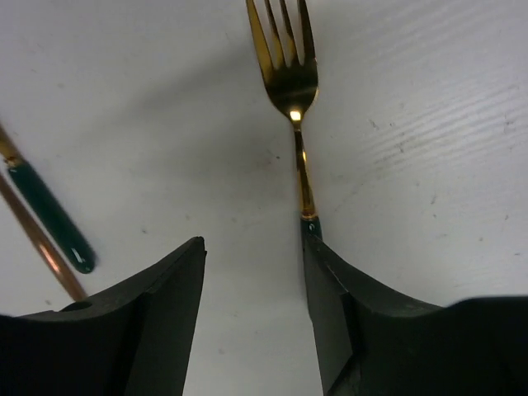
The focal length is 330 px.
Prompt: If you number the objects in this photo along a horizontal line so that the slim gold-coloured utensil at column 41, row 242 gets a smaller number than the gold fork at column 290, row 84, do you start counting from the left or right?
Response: Left

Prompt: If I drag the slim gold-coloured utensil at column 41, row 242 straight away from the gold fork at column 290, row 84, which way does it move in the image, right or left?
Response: Left

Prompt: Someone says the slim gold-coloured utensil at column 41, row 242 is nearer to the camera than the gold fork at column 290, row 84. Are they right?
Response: No

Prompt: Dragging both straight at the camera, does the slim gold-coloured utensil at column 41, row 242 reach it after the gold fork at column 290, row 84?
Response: Yes

